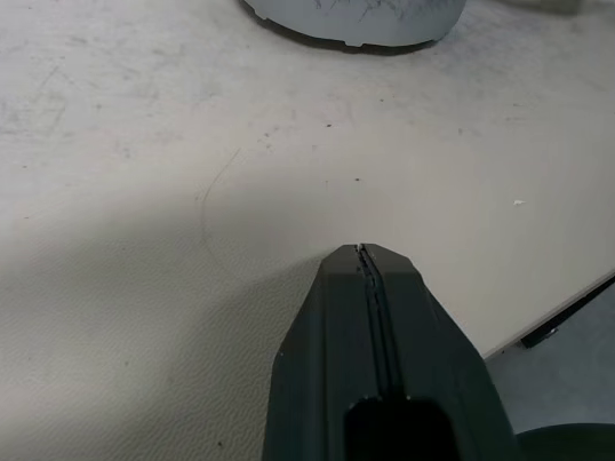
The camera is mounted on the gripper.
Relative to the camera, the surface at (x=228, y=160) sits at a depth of twelve centimetres.
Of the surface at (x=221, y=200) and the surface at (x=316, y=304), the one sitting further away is the surface at (x=221, y=200).
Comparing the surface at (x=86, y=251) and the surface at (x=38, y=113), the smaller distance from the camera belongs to the surface at (x=86, y=251).
